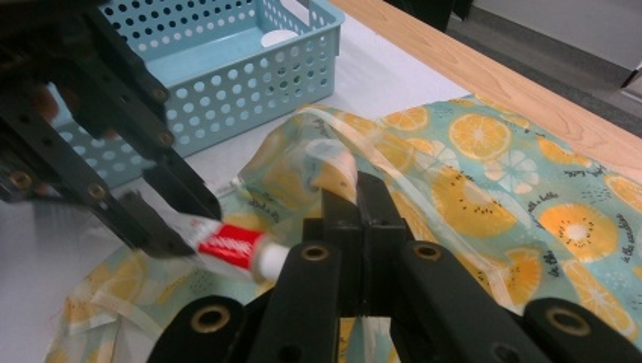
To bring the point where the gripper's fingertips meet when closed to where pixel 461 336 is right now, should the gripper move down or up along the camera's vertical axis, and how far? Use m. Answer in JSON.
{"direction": "down", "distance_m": 0.017}

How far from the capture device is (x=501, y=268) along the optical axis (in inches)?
7.67

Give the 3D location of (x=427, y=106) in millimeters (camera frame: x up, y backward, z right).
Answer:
(74, -326, 106)

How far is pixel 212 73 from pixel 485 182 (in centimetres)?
24.1

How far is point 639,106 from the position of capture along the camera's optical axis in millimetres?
1225

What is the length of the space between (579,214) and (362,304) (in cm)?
24.8

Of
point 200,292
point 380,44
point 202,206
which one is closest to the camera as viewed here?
point 202,206

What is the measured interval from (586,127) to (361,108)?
0.759 ft

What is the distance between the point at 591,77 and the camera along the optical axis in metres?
1.338

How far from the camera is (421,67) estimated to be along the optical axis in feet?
1.267

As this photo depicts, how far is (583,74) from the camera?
4.447 feet

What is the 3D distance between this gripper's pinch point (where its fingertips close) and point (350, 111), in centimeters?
24.6

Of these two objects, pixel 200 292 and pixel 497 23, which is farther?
pixel 497 23

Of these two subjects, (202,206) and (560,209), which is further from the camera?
(560,209)

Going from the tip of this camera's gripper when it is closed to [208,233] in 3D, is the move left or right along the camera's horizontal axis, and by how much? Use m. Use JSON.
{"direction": "left", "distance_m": 0.058}

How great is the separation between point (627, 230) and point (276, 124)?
30.1 centimetres

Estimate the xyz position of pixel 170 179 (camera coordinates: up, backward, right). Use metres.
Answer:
(0.001, -0.152, -0.070)

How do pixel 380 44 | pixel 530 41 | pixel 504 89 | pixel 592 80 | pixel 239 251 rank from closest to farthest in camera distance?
pixel 239 251 → pixel 504 89 → pixel 380 44 → pixel 592 80 → pixel 530 41

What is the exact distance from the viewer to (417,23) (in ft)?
1.609

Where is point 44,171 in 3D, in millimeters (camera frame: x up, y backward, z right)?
(3, -121, -102)

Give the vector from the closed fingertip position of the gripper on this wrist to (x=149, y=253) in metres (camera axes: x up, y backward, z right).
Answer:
(-0.026, -0.033, -0.085)

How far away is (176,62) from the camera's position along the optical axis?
1.371ft

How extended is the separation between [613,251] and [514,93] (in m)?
0.210

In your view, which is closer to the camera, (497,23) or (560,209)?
(560,209)

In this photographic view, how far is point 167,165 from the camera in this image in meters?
0.152

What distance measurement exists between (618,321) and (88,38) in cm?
32.7

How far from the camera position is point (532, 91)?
1.229 feet
